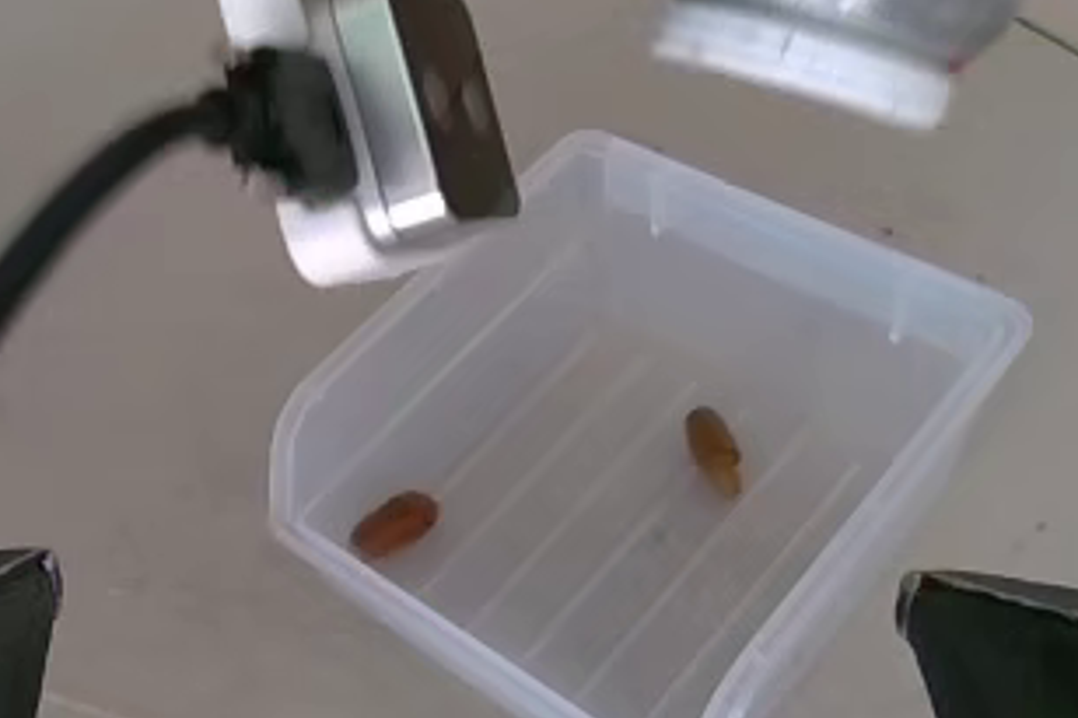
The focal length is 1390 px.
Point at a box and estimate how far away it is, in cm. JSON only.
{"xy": [649, 485], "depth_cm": 29.2}
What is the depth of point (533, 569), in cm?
28.4
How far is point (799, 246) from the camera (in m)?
0.29
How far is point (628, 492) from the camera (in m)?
0.29
